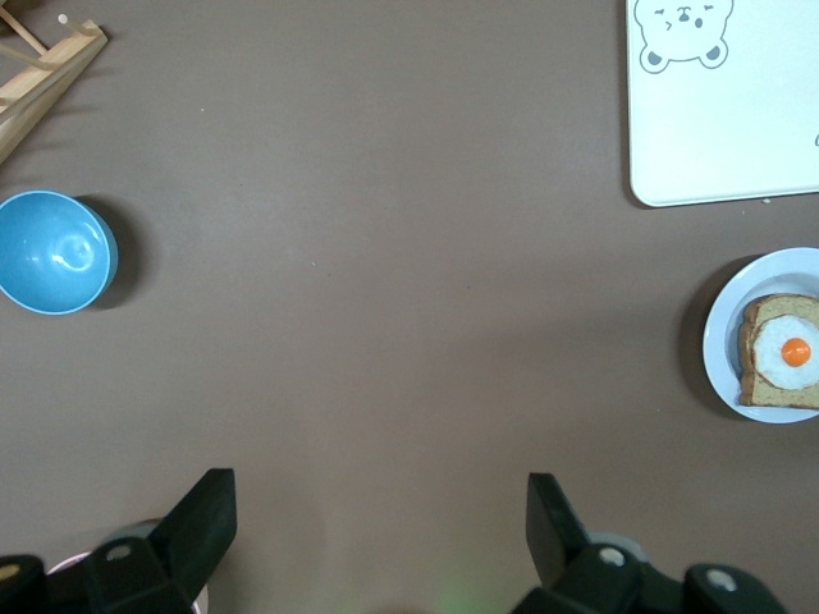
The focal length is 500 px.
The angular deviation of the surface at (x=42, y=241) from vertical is 68 degrees.
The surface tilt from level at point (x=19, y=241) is 46 degrees.
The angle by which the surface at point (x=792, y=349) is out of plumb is 78 degrees.
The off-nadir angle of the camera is 9 degrees.
